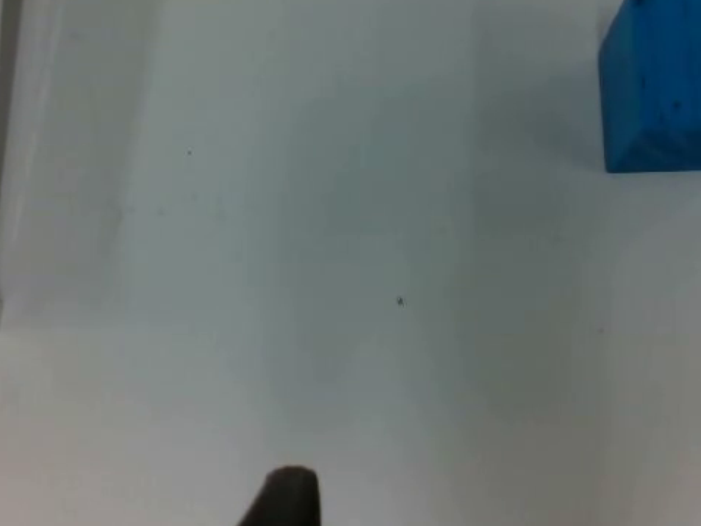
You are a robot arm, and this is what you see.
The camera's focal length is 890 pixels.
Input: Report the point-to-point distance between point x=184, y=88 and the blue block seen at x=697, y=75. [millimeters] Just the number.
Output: 189
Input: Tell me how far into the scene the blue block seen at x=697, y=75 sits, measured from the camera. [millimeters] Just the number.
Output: 290
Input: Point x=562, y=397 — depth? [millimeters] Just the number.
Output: 319
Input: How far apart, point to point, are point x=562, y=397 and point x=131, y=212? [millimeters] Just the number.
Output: 176
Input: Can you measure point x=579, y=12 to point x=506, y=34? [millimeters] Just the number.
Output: 30
